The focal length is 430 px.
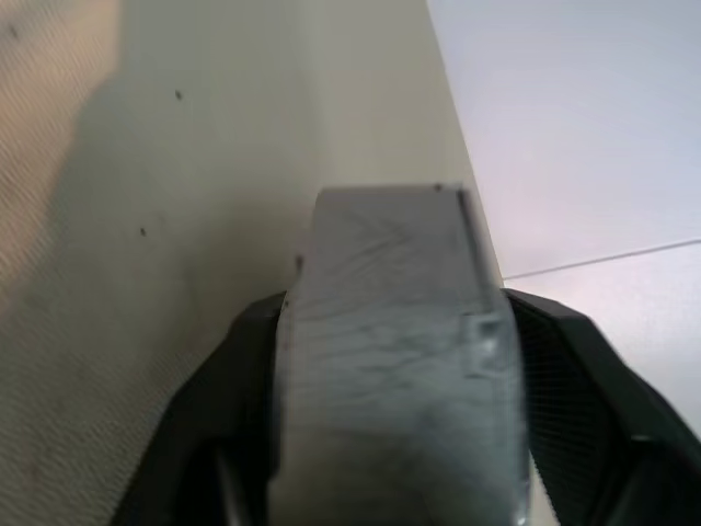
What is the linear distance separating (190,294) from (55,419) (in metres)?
0.035

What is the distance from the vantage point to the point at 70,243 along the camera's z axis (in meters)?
0.083

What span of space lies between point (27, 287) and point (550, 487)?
98 millimetres

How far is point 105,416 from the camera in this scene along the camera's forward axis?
77 millimetres

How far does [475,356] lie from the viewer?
6.3 centimetres

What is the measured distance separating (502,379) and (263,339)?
0.123ft

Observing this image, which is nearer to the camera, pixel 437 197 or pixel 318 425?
pixel 318 425

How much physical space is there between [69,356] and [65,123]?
5.0 centimetres

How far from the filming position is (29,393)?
69 millimetres

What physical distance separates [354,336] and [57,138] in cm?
7.5

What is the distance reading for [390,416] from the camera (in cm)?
6.1

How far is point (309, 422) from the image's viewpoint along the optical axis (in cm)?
6.3

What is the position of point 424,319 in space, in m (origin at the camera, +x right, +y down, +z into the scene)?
(0.011, 0.008, 0.066)

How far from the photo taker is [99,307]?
0.082m

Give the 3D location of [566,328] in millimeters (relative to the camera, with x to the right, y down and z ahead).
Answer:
(36, 11, 72)

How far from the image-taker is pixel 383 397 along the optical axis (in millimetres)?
61

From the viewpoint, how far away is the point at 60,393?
0.073 metres

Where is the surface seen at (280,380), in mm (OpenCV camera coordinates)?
(-10, 17, 64)

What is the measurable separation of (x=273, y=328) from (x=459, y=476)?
37mm

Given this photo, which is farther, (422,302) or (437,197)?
(437,197)
